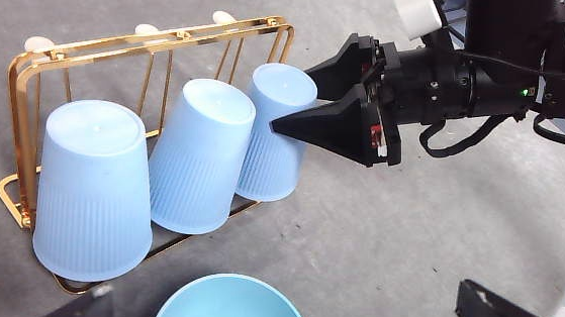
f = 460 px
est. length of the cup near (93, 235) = 12.7 centimeters
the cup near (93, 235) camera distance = 30.7 centimeters
